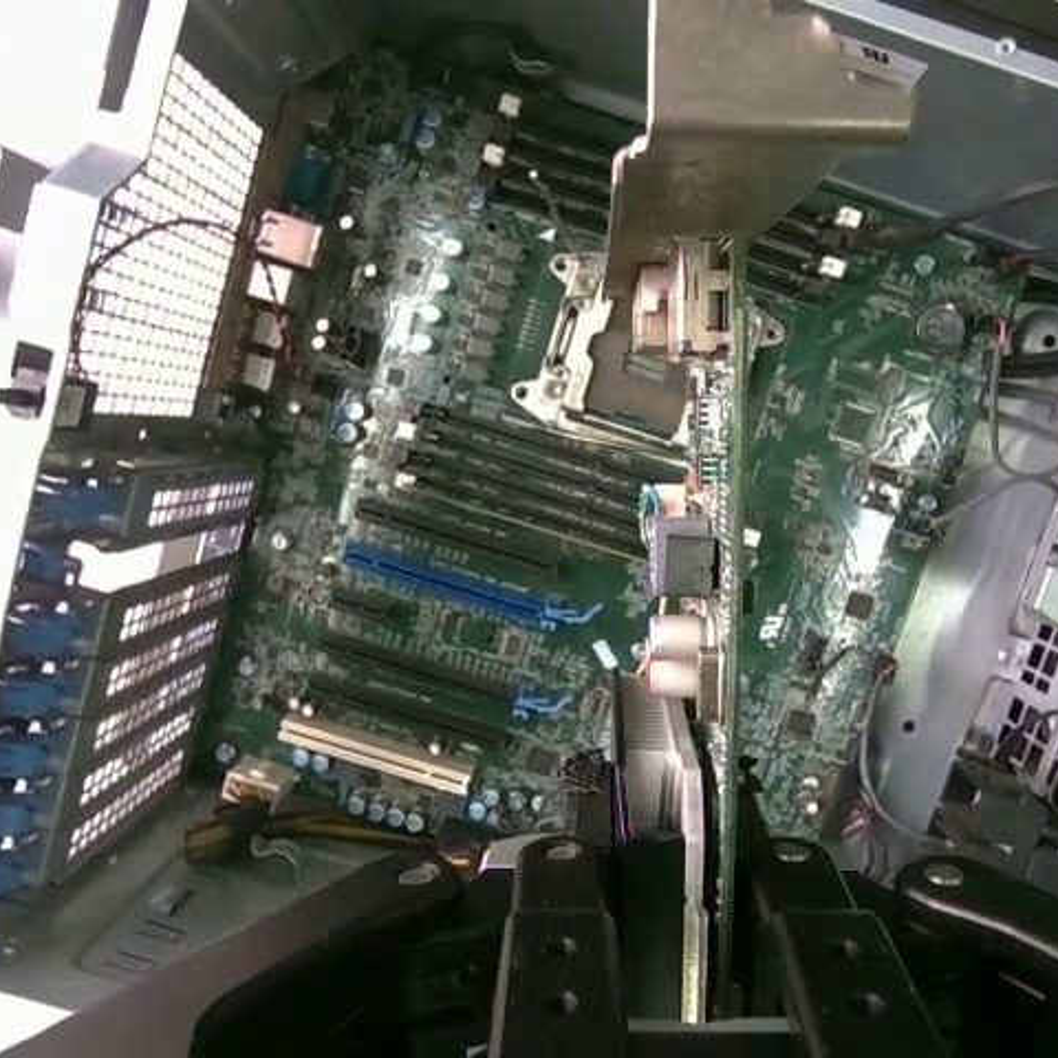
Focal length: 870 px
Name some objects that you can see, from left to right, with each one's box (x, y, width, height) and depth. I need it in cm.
- black cable: [181, 800, 300, 64], 32.7 cm
- green motherboard: [207, 51, 814, 784], 38.1 cm
- black cable: [410, 20, 145, 59], 33.0 cm

